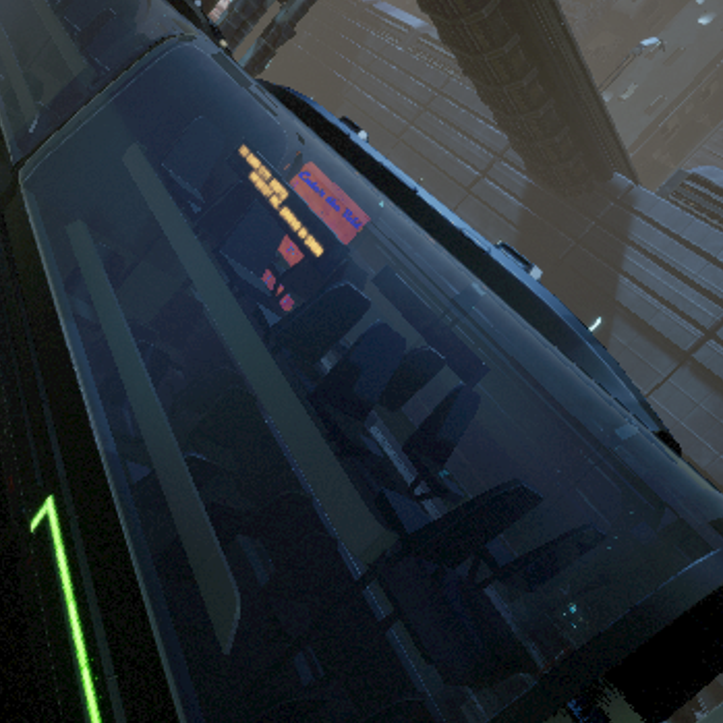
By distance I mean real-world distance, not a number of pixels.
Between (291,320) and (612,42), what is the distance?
160 feet

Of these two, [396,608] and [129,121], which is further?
[129,121]

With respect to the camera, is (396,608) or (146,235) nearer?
(396,608)

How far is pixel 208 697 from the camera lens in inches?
167

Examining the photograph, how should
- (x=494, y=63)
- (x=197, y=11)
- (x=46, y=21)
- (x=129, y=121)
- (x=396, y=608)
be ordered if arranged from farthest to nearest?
(x=494, y=63) → (x=46, y=21) → (x=197, y=11) → (x=129, y=121) → (x=396, y=608)

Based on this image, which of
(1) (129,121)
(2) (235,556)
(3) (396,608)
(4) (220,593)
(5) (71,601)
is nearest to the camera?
(3) (396,608)

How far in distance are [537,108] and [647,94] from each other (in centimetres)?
2382

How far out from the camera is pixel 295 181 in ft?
118

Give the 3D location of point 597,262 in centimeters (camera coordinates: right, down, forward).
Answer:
(824, -339, 2316)

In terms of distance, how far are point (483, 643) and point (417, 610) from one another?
929mm

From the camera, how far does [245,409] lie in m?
7.36

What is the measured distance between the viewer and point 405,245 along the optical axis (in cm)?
2910

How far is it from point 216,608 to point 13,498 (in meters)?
2.53

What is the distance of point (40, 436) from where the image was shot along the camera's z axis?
18.3 ft

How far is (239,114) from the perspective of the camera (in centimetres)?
871

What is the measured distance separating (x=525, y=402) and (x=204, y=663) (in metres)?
18.9

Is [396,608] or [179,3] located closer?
[396,608]

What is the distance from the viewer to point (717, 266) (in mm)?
20820

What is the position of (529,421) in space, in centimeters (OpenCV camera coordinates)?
(569, 210, 2230)

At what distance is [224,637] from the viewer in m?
3.79

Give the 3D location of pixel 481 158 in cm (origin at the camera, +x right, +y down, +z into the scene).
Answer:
(509, -849, 2841)

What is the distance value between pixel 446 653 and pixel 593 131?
23.2m

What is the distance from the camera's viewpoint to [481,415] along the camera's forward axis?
23.5 meters
